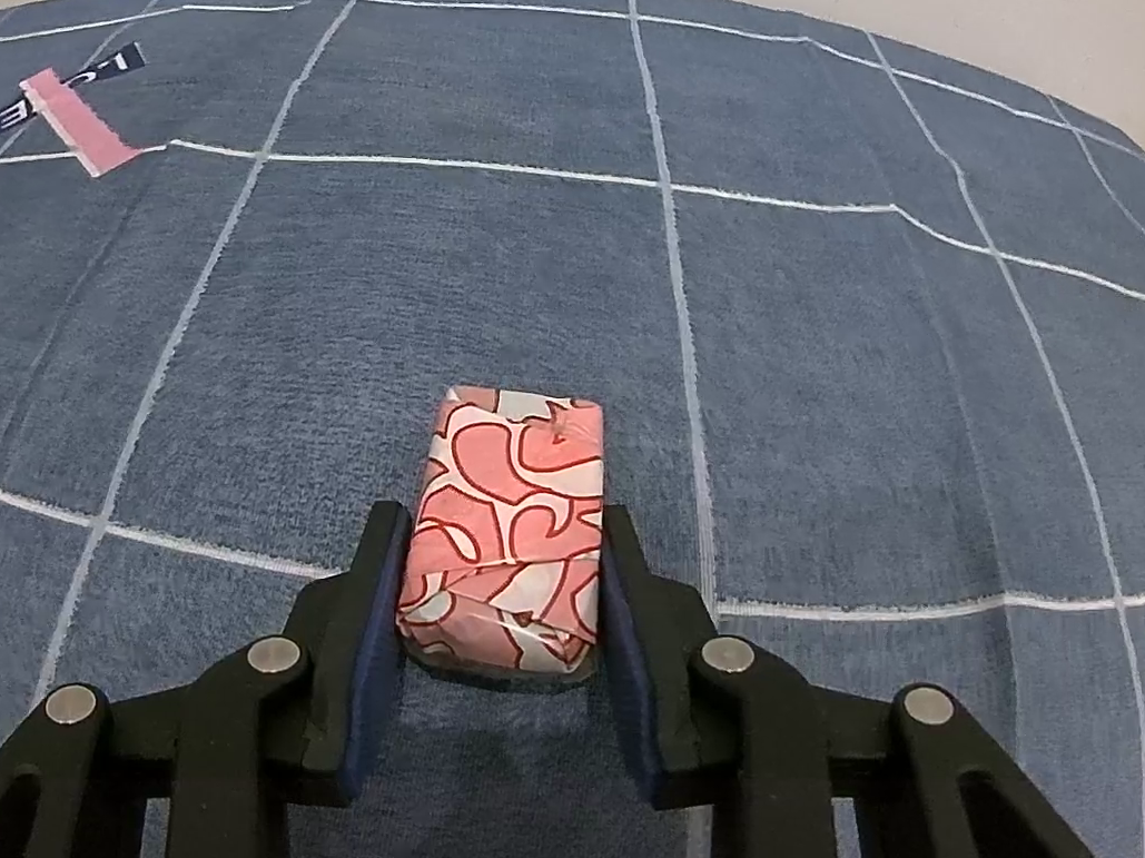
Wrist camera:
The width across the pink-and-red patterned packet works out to 3.0 cm.
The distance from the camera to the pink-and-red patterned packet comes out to 10.7 cm.
